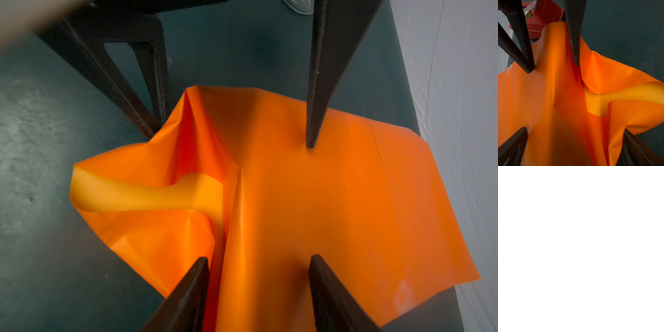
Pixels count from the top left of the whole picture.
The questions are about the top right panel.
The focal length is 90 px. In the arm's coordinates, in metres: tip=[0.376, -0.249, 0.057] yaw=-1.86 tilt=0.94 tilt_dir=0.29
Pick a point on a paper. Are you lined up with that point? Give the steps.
Paper: pixel (542, 100)
Where the gripper would land if it went straight down: (573, 133)
Gap right in the image ≈ -0.011 m
Gap up in the image ≈ 0.030 m
Image right, in the arm's axes = (cos(yaw), sin(yaw)) = (cos(-1.86), sin(-1.86)) = (-0.285, -0.958)
Image up, in the arm's axes = (-sin(yaw), cos(yaw)) = (0.958, -0.285)
Move = gap right * image right + gap up * image up = -0.011 * (-0.285, -0.958) + 0.030 * (0.958, -0.285) = (0.032, 0.002) m
Goal = tip + move = (0.376, -0.249) + (0.032, 0.002) = (0.408, -0.247) m
Distance to move = sqrt(0.032^2 + 0.002^2) = 0.032 m
Lined up (within 0.02 m)? 0.032 >= 0.02, so no
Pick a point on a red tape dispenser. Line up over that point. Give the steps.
Red tape dispenser: pixel (544, 15)
Where the gripper would land if it went straight down: (573, 133)
Gap right in the image ≈ -0.073 m
Gap up in the image ≈ 0.195 m
Image right, in the arm's axes = (cos(yaw), sin(yaw)) = (cos(-1.86), sin(-1.86)) = (-0.285, -0.958)
Image up, in the arm's axes = (-sin(yaw), cos(yaw)) = (0.958, -0.285)
Move = gap right * image right + gap up * image up = -0.073 * (-0.285, -0.958) + 0.195 * (0.958, -0.285) = (0.208, 0.014) m
Goal = tip + move = (0.376, -0.249) + (0.208, 0.014) = (0.584, -0.235) m
Distance to move = sqrt(0.208^2 + 0.014^2) = 0.208 m
Already lined up (within 0.02 m)? 0.208 >= 0.02, so no
